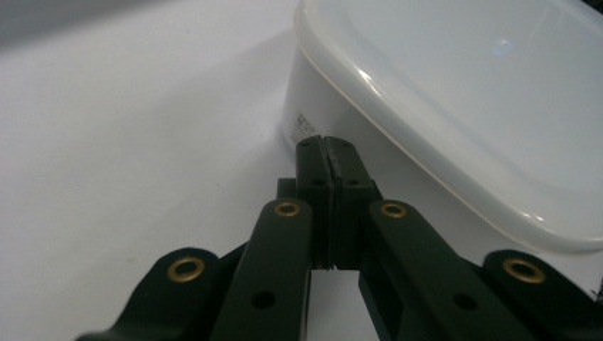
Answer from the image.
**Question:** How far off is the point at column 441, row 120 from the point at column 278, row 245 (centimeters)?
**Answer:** My estimate is 5.5 cm.

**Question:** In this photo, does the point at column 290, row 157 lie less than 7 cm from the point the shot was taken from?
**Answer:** No

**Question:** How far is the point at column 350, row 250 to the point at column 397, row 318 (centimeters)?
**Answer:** Roughly 2.2 cm.

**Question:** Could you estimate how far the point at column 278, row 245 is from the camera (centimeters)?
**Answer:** Close to 6.4 cm.

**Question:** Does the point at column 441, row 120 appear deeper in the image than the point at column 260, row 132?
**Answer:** No

